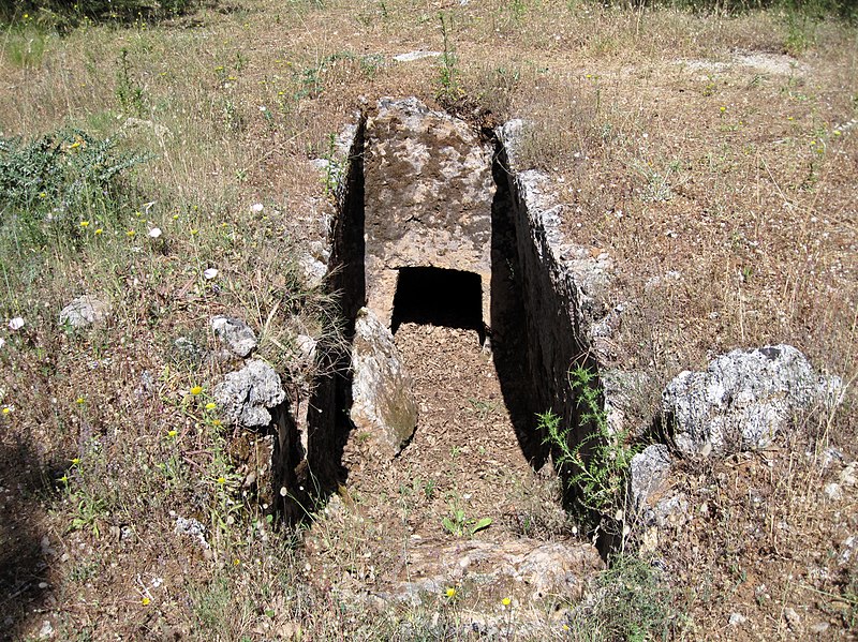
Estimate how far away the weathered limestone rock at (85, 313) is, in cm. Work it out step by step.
Edge pixels: (59, 317), (110, 305)
Real size ≈ 30.2 cm
Size in the image = √((110 − 59)² + (317 − 305)²) = 52 px
Focal length ≈ 720 px
Depth = focal length × real size / size in the image = 720 × 30.2 / 52 = 418.2 cm
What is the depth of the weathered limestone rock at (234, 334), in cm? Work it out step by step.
Edge pixels: (212, 317), (250, 355)
Real size ≈ 30.8 cm
Size in the image = √((250 − 212)² + (355 − 317)²) = 54 px
Depth = focal length × real size / size in the image = 720 × 30.8 / 54 = 410.7 cm
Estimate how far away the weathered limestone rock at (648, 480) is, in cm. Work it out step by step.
Edge pixels: (662, 444), (635, 507)
Real size ≈ 33.5 cm
Size in the image = √((662 − 635)² + (507 − 444)²) = 69 px
Depth = focal length × real size / size in the image = 720 × 33.5 / 69 = 349.6 cm
